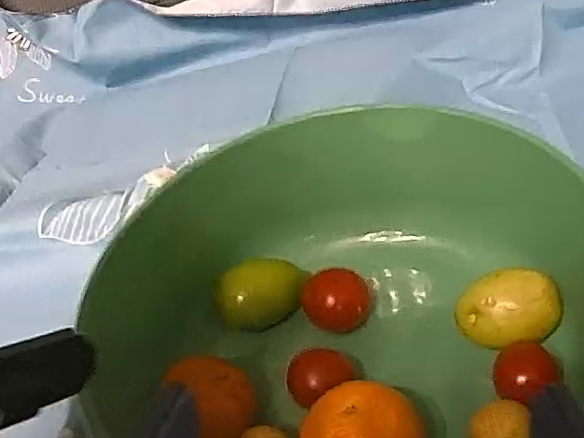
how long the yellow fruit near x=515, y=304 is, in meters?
Roughly 0.046 m
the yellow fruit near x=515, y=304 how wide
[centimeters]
Roughly 3.2 cm
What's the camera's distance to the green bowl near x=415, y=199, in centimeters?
Roughly 27.4 cm
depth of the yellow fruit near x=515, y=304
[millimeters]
Roughly 222 mm
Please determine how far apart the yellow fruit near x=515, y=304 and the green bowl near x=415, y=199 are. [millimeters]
Roughly 80 mm
